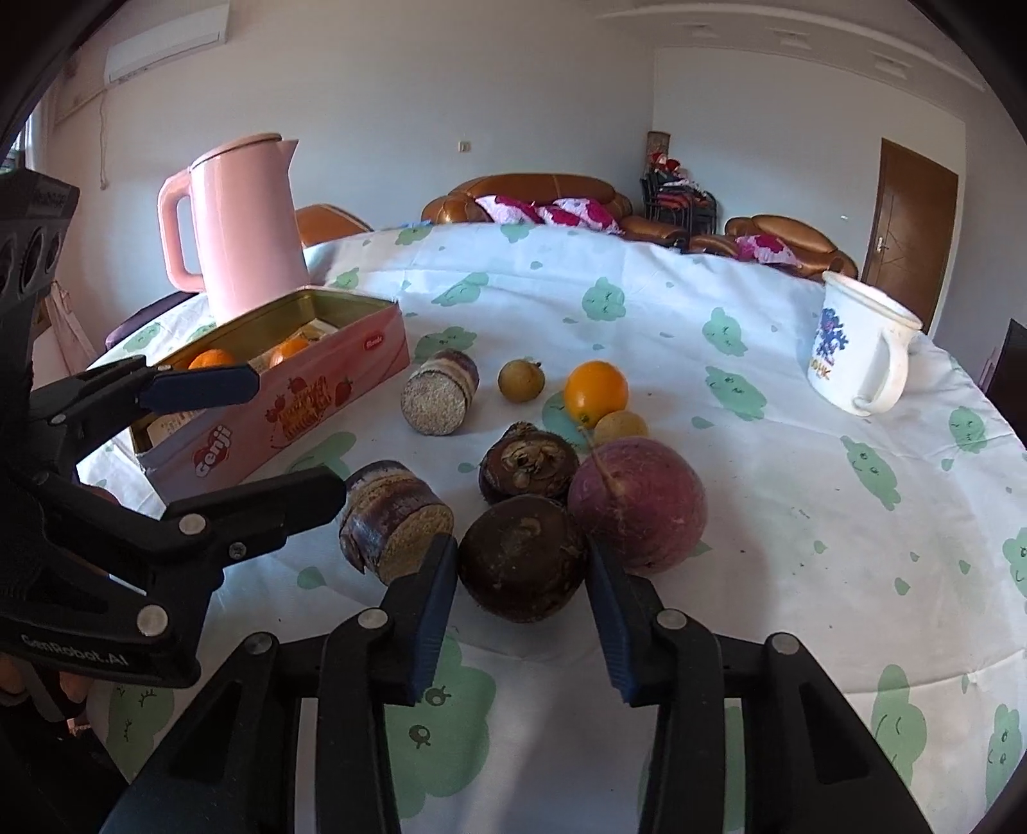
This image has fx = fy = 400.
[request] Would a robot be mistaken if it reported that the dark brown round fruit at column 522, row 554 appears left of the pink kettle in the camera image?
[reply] yes
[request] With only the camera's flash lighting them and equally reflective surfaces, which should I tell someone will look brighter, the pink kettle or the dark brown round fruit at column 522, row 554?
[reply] the dark brown round fruit
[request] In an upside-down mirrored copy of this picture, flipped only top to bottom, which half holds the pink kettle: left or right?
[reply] left
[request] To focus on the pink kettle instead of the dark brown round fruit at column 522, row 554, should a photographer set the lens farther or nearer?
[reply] farther
